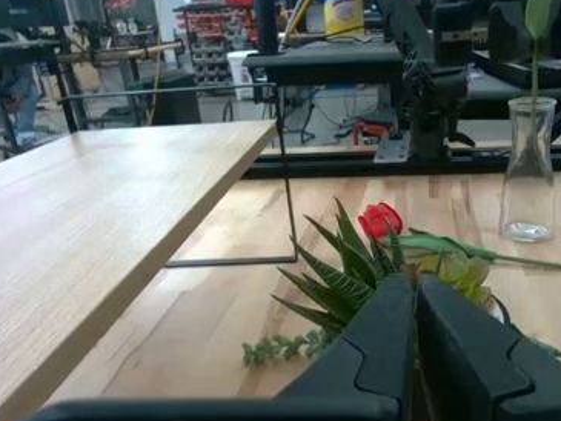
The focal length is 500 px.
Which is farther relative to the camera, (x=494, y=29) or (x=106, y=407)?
(x=494, y=29)

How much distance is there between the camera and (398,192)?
2.288ft

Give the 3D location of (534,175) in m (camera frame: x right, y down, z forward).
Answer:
(0.265, -0.036, 0.485)

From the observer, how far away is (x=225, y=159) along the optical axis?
38.3 centimetres

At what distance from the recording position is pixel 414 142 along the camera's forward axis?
0.760 metres

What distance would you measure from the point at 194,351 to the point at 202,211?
7.12 inches

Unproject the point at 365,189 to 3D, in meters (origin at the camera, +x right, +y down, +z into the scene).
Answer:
(0.125, -0.030, 0.722)

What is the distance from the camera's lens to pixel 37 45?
3.476 m

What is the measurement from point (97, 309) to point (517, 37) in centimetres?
42.0

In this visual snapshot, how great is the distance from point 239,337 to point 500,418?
0.408m

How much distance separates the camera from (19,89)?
3.822 m

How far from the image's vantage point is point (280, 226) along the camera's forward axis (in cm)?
64.9

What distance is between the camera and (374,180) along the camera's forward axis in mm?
752

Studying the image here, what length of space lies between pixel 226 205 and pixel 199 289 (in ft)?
0.763

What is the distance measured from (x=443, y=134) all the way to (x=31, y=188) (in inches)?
22.28

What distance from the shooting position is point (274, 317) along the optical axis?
1.532ft

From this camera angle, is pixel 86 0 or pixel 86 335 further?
pixel 86 0

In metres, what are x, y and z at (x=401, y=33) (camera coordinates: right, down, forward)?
(0.168, -0.246, 0.670)

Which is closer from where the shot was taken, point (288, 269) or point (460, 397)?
point (460, 397)

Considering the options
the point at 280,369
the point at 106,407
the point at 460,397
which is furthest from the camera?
the point at 280,369

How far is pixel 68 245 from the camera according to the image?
0.848 feet

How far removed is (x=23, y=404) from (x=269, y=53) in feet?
3.163

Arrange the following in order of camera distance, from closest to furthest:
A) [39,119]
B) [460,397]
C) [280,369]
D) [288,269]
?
[460,397], [280,369], [288,269], [39,119]
